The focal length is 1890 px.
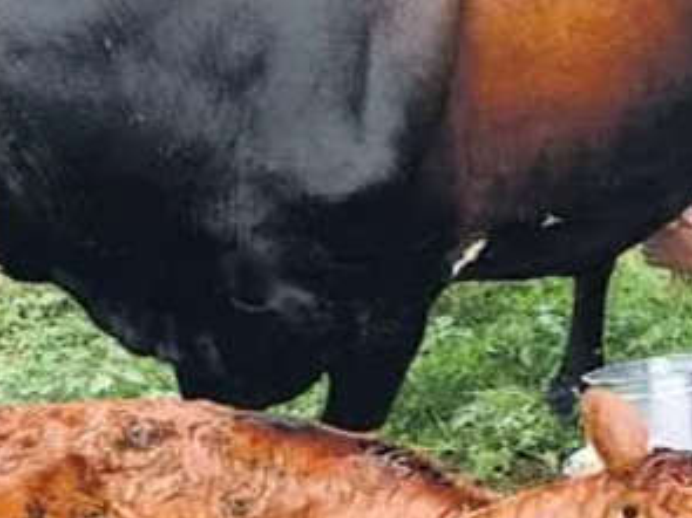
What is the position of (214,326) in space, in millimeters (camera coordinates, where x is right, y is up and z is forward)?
(-259, -134, 3746)

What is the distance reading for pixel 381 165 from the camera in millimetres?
3578

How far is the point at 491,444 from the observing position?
4.61 metres

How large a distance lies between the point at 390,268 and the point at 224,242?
13.5 inches

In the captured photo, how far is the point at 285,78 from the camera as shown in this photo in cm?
359

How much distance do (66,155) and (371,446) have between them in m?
0.95

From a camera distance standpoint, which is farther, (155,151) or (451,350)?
(451,350)

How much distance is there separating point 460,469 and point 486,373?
33.9 inches

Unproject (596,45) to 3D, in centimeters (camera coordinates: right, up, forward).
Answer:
(55, 47, 410)

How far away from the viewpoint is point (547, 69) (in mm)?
3995

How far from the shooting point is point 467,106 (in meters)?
3.85

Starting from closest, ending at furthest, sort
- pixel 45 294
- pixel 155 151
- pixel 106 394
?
pixel 155 151, pixel 106 394, pixel 45 294

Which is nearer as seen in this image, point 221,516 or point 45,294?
point 221,516

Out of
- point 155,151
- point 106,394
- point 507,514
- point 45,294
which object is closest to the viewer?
point 507,514

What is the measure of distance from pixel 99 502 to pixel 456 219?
121 cm

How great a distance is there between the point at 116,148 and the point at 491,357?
2136 mm

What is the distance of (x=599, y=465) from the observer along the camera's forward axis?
3.17 meters

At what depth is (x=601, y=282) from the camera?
203 inches

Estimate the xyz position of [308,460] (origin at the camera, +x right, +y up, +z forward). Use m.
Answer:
(-0.06, -0.31, 2.94)

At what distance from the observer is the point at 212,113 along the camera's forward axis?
3.61m

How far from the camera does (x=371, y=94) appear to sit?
361 cm

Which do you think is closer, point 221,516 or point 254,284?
point 221,516

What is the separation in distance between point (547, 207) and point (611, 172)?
198 millimetres
